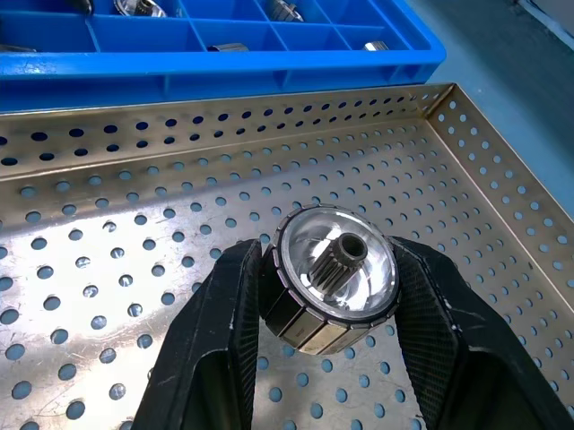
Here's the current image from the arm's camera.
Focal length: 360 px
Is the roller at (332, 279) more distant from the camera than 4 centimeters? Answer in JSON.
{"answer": true}

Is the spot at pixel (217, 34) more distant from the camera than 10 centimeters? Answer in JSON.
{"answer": true}

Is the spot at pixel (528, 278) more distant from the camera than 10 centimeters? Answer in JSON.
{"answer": true}

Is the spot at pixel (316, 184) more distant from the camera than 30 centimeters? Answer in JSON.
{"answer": false}

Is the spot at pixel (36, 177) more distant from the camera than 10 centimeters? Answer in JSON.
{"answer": true}

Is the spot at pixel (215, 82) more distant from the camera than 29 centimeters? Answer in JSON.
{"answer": false}

